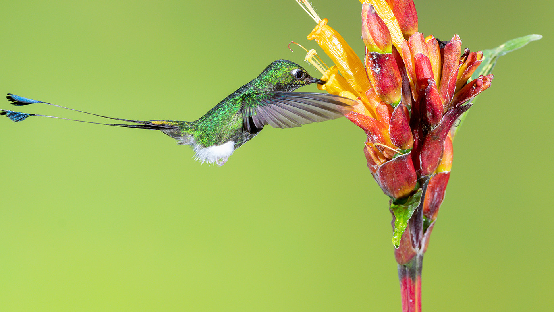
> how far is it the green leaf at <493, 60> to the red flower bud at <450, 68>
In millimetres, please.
63
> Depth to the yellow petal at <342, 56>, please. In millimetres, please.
273
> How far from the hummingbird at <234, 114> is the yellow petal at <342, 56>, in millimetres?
61
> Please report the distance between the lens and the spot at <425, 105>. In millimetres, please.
242
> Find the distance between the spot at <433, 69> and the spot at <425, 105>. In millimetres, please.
15
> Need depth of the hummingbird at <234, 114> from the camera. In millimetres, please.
315
